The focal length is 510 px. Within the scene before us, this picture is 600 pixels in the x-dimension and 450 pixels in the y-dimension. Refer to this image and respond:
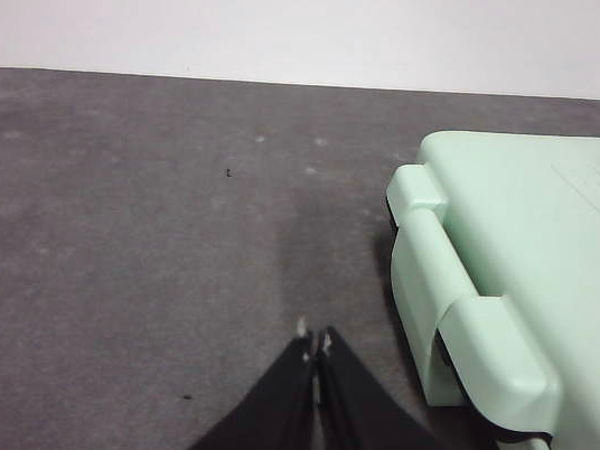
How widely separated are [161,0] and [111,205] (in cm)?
34.2

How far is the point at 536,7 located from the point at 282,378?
0.71 meters

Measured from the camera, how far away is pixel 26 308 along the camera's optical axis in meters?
0.30

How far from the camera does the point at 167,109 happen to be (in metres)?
0.57

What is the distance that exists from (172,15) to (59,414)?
52.2 centimetres

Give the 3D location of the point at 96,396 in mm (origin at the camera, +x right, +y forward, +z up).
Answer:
(-97, 249, -83)

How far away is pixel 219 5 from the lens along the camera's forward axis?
24.70 inches

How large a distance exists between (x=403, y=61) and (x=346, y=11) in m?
0.10

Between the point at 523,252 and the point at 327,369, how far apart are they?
5.83 inches

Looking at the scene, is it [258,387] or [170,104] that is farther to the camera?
[170,104]

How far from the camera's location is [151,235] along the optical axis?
1.193ft

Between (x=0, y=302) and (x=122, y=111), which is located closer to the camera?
(x=0, y=302)

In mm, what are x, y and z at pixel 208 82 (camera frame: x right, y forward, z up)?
(-119, 668, 186)

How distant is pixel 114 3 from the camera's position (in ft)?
2.03

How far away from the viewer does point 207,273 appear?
333 millimetres

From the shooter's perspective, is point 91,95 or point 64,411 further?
point 91,95

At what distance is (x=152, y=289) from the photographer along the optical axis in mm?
316

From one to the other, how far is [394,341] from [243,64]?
0.49 meters

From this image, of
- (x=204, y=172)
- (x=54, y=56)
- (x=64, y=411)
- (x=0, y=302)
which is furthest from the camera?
(x=54, y=56)

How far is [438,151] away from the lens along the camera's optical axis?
0.31 metres

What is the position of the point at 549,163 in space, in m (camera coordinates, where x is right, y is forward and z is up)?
(0.151, 0.304, 0.037)

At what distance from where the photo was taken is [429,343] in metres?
0.23

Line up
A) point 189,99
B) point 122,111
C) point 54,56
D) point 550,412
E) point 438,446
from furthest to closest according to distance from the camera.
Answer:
point 54,56, point 189,99, point 122,111, point 550,412, point 438,446
